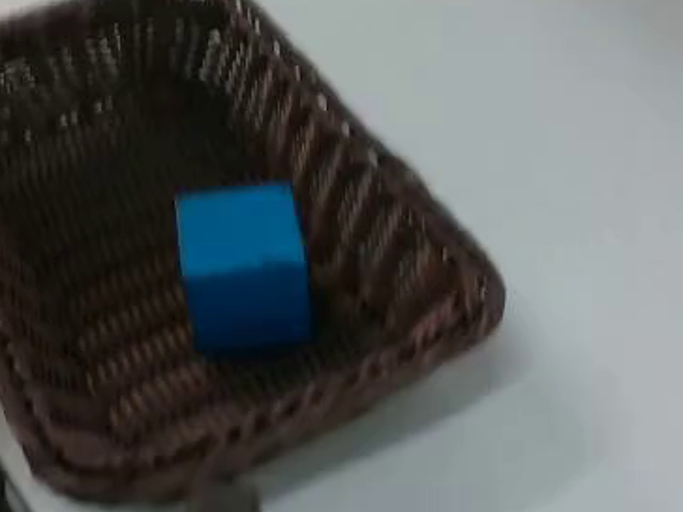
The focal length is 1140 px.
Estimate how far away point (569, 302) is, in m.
0.504
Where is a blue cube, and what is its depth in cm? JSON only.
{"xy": [242, 254], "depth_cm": 45.7}
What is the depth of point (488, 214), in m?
0.545
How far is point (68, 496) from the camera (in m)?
0.396
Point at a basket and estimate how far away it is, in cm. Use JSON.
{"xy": [49, 130], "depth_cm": 60.3}
